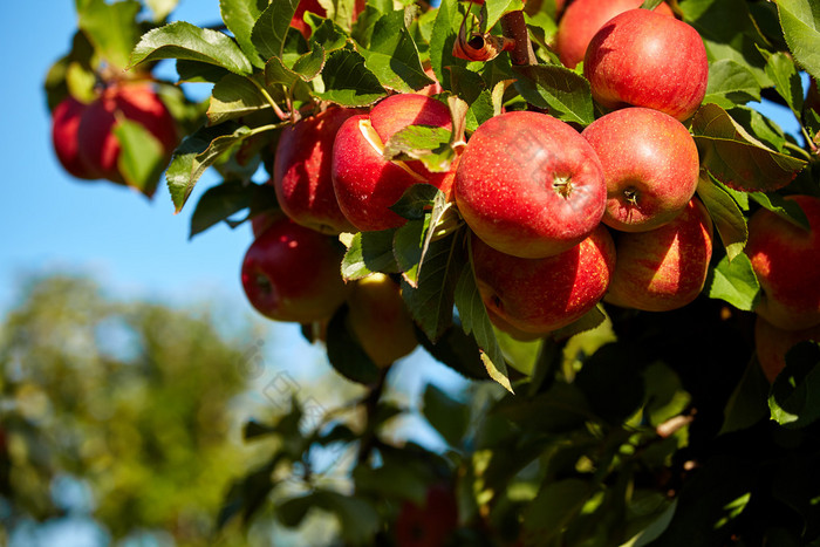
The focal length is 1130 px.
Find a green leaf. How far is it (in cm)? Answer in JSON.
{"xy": [480, 326], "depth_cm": 57.8}
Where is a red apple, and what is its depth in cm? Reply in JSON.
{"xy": [530, 185], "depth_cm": 53.6}
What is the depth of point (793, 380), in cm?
63.3
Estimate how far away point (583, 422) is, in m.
0.813
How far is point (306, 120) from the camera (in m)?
0.659
